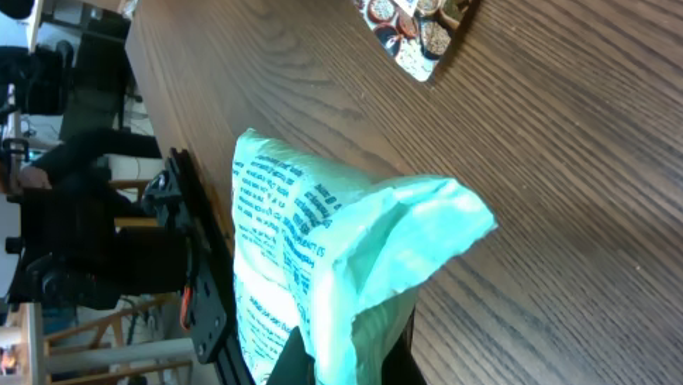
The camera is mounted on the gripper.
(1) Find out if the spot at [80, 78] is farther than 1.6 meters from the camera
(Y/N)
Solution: Y
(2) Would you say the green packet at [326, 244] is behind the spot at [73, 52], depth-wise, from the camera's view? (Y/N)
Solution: N
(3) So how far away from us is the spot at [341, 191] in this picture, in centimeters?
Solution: 8.5 centimeters
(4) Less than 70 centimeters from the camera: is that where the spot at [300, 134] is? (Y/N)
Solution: Y
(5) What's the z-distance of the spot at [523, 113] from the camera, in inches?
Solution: 8.6 inches
